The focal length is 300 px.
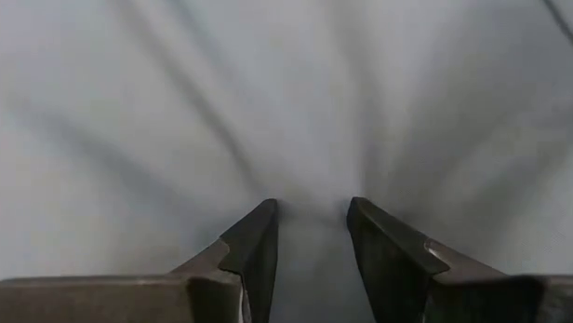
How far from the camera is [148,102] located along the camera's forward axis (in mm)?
118

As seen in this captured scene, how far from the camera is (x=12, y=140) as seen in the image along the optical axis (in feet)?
0.42

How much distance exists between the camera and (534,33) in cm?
10.2

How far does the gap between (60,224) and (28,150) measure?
3.5cm

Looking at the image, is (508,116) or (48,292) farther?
(508,116)

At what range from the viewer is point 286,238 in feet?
0.38

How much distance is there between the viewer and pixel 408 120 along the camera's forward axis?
10.6 centimetres

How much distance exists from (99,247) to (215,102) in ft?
0.25

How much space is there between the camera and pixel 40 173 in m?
0.13

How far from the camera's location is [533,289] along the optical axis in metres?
0.04

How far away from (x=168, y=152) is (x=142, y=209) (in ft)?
0.09

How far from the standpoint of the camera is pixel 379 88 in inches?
4.20

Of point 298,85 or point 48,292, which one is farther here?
point 298,85

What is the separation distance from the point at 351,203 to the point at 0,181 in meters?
0.15

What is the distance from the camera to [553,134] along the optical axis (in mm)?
102

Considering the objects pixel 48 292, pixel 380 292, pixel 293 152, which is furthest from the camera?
pixel 293 152

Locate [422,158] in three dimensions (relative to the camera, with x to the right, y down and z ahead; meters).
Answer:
(0.048, -0.001, 0.107)

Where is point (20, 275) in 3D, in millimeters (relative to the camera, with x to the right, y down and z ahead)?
(-113, 48, 127)

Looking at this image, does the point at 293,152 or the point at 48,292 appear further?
the point at 293,152

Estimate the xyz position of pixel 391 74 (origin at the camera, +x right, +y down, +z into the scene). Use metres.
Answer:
(0.037, -0.031, 0.106)

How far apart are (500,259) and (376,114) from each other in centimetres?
6.7

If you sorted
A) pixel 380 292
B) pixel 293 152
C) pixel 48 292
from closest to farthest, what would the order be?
1. pixel 48 292
2. pixel 380 292
3. pixel 293 152
